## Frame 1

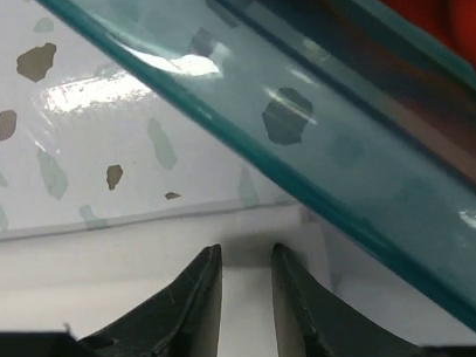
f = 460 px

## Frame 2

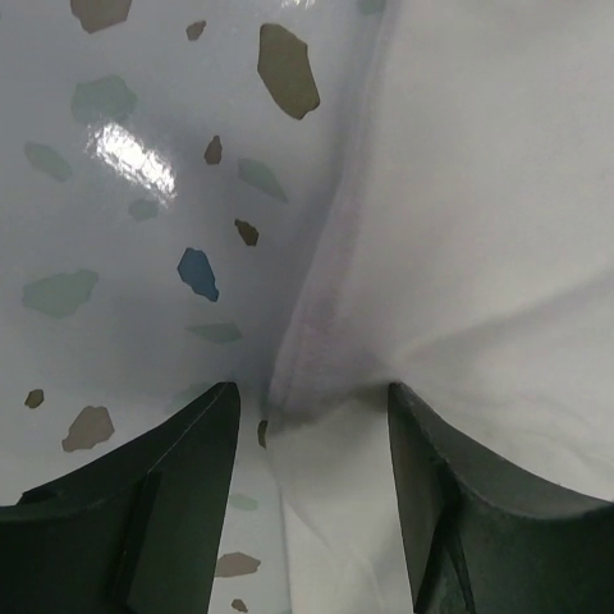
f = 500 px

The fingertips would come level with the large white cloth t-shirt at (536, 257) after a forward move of 2.5 cm.
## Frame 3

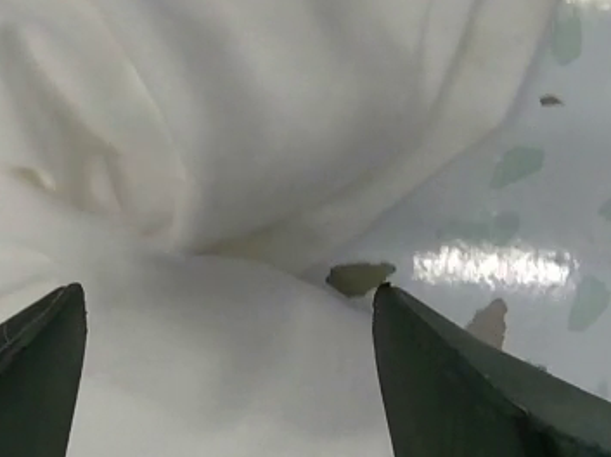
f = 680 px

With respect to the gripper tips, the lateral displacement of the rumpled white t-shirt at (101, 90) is 3.2 cm to the left.
